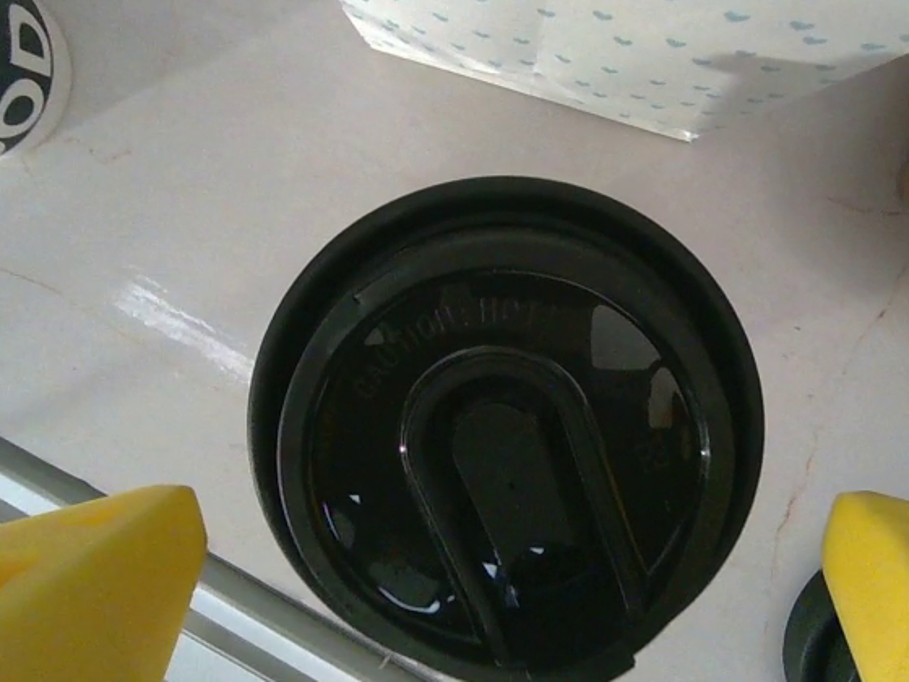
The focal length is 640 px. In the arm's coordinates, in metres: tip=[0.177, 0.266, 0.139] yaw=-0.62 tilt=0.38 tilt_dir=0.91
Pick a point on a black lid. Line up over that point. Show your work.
Black lid: at (505, 418)
Where the gripper would land: (513, 515)
Offset right in the picture: about -0.002 m
Offset up in the picture: about 0.015 m
Picture right, in the arm's axes = (cos(yaw), sin(yaw)) = (cos(-0.62), sin(-0.62)) = (0.814, -0.581)
Picture up, in the arm's axes = (-sin(yaw), cos(yaw)) = (0.581, 0.814)
Move = offset right * picture right + offset up * picture up = -0.002 * (0.814, -0.581) + 0.015 * (0.581, 0.814) = (0.007, 0.013) m
Target = tip + move = (0.177, 0.266) + (0.007, 0.013) = (0.184, 0.279) m
Length of the move = sqrt(0.007^2 + 0.013^2) = 0.015 m
Lined up before moving (within 0.02 m)? 0.015 < 0.02, so yes
